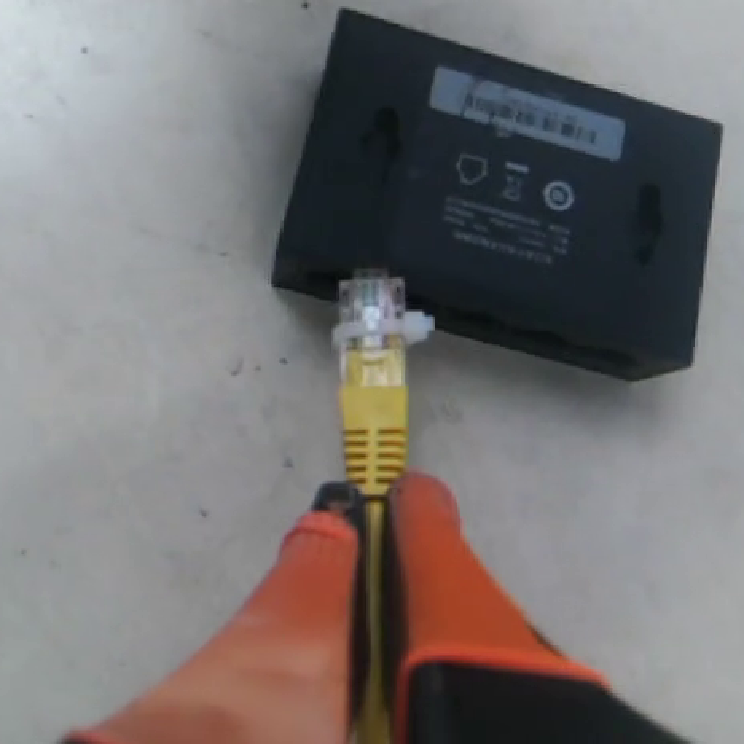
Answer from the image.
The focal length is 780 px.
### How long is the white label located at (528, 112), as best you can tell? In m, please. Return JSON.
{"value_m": 0.039}

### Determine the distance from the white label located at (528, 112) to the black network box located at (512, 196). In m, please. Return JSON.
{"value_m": 0.018}

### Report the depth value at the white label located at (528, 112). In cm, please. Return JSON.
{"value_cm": 15.4}

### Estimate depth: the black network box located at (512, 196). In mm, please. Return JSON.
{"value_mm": 149}

